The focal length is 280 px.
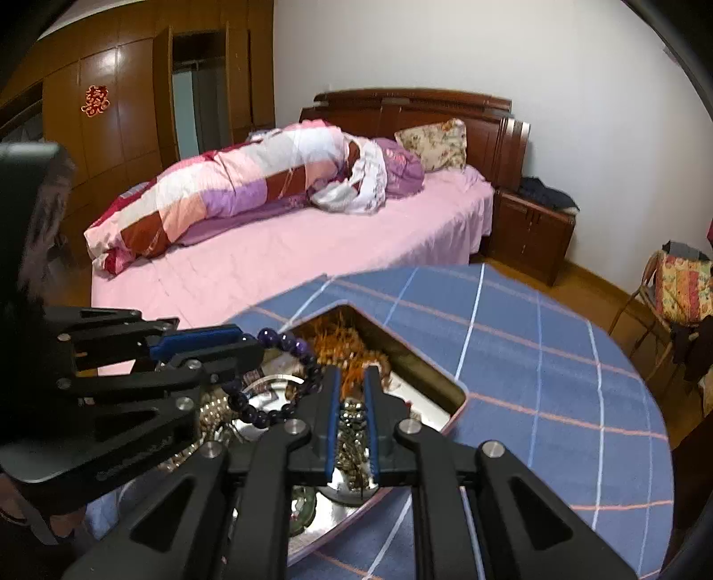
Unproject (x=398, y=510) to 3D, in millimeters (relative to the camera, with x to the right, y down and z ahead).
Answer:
(36, 145, 152)

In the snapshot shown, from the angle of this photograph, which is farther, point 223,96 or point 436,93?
point 223,96

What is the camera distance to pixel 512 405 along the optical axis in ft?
0.687

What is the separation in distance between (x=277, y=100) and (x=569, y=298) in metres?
3.414

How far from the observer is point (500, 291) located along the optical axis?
0.328 metres

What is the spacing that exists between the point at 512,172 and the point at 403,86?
3.677ft

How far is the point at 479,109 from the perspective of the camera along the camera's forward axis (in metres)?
1.295

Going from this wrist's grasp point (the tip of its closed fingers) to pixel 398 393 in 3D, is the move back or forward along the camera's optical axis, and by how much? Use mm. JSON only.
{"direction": "forward", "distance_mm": 92}

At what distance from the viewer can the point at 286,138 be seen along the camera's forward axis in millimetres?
825

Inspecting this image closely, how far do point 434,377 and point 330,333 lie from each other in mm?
102

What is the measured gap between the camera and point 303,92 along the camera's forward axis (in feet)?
7.218

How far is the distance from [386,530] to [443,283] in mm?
289

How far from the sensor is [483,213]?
48.92 inches

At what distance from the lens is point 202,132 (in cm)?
254.8

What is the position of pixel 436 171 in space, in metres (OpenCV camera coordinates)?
(0.521, -0.785, 1.402)

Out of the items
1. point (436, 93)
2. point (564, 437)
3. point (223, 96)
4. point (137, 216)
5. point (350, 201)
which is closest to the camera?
point (564, 437)

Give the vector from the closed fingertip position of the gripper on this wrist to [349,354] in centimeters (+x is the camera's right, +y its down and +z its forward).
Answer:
(0.0, 0.6, 10.6)

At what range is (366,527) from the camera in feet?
0.467

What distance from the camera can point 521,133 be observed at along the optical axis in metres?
1.162

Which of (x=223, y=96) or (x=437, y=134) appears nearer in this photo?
(x=437, y=134)

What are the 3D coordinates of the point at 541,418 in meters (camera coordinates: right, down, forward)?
(0.182, 0.106, 0.193)

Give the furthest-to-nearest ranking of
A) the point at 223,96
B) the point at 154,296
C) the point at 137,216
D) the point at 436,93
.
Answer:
the point at 223,96 → the point at 436,93 → the point at 137,216 → the point at 154,296

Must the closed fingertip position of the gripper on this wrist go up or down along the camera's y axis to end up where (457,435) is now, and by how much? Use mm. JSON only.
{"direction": "down", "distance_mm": 72}

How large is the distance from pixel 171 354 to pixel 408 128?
6.668 ft

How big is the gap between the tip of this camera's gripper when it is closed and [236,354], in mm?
61

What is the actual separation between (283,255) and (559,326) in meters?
0.642

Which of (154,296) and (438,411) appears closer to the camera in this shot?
(438,411)
